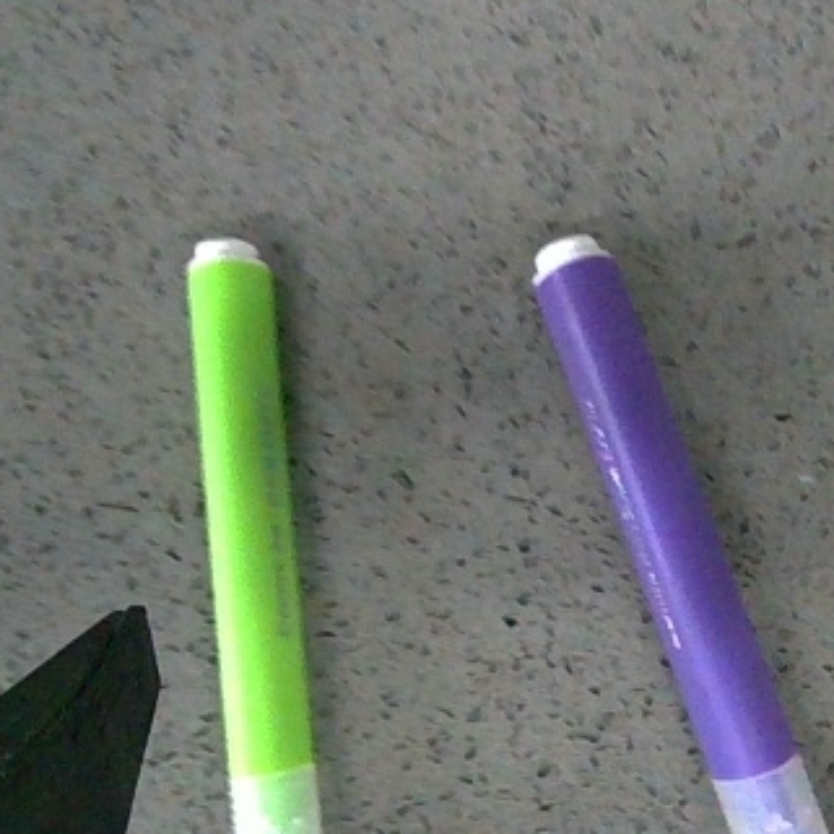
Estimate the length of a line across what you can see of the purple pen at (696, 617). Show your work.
Actual span ~ 1.4 cm
Edge pixels: (661, 630), (741, 601)
Apparent span = sqrt((741 - 661)**2 + (630 - 601)**2) = 85 px
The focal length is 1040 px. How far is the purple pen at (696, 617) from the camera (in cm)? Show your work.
Distance = focal length * actual span / apparent span = 1040 * 1.4 / 85 = 17.1 cm
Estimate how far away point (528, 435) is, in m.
0.190
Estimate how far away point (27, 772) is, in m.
0.075
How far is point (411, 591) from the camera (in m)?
0.188
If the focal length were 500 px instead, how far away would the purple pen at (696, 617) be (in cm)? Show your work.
Distance = focal length * actual span / apparent span = 500 * 1.4 / 85 = 8.2 cm
